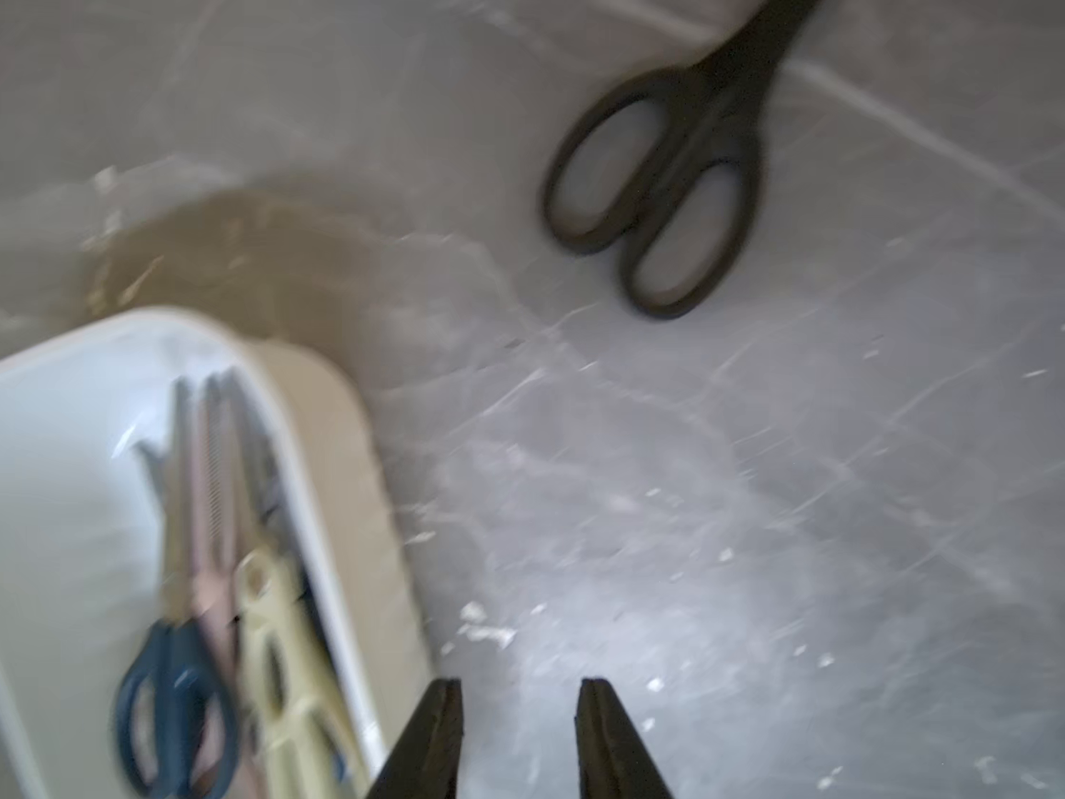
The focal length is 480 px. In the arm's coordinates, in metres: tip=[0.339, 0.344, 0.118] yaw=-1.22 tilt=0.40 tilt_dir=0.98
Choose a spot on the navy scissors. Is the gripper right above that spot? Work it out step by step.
Navy scissors: at (173, 665)
Where the gripper would land: (572, 521)
Gap right in the image ≈ -0.158 m
Gap up in the image ≈ -0.055 m
Image right, in the arm's axes = (cos(yaw), sin(yaw)) = (cos(-1.22), sin(-1.22)) = (0.344, -0.939)
Image up, in the arm's axes = (-sin(yaw), cos(yaw)) = (0.939, 0.344)
Move = gap right · image right + gap up · image up = -0.158 · (0.344, -0.939) + (-0.055) · (0.939, 0.344) = (-0.106, 0.129) m
Goal = tip + move = (0.339, 0.344) + (-0.106, 0.129) = (0.233, 0.473) m
Length of the move = √((-0.106)² + 0.129²) = 0.167 m
Lined up (within 0.02 m)? 0.167 ≥ 0.02, so no
